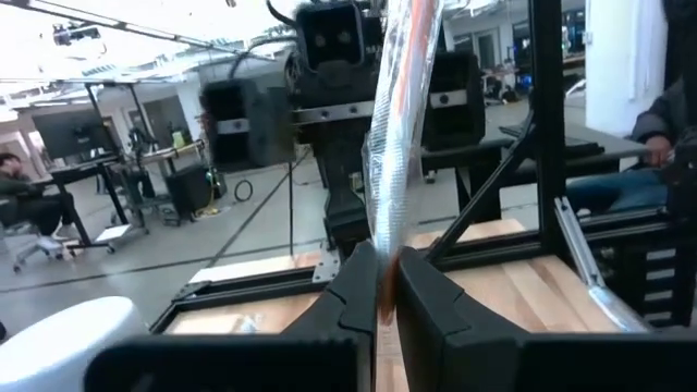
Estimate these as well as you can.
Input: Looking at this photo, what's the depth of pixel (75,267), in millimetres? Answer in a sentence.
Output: The distance between the lens and pixel (75,267) is 3466 millimetres.
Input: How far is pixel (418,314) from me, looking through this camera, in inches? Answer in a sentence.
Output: Pixel (418,314) lies at roughly 2.8 inches from the camera.
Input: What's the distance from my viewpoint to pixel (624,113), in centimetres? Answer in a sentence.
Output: In camera coordinates, pixel (624,113) has a depth of 352.8 centimetres.
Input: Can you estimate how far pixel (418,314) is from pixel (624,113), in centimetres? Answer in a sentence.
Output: Measured point to point, pixel (624,113) and pixel (418,314) are 450.3 centimetres apart.
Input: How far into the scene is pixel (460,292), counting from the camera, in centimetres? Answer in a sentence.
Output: The z-distance from the camera to pixel (460,292) is 7.5 centimetres.
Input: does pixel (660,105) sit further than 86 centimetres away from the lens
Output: Yes.
